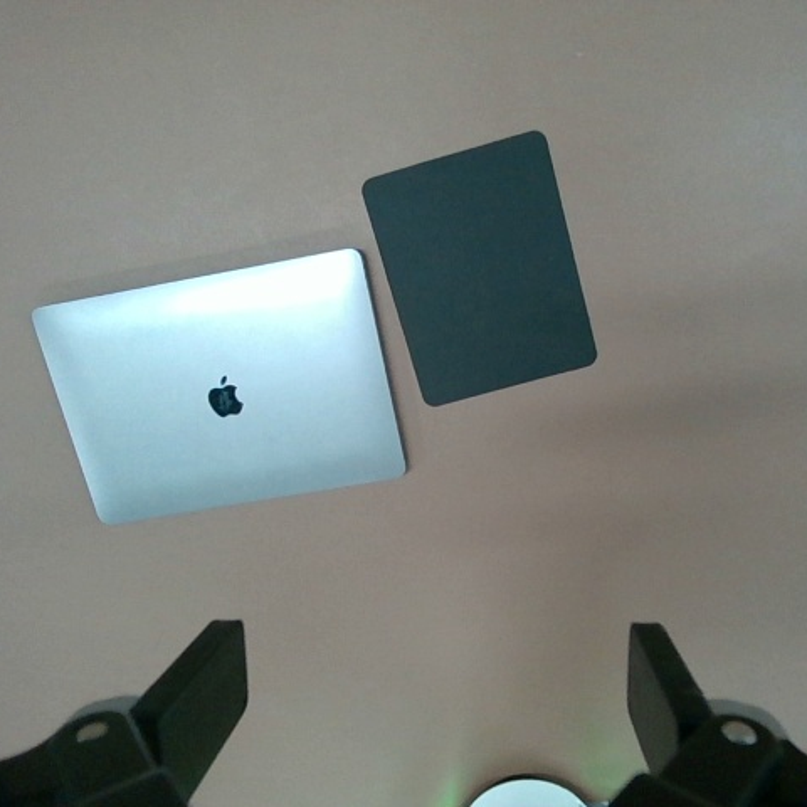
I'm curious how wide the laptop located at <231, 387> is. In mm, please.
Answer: 211 millimeters
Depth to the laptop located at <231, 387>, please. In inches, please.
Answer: 23.5 inches
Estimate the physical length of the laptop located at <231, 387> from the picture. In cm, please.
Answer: 30.5 centimeters
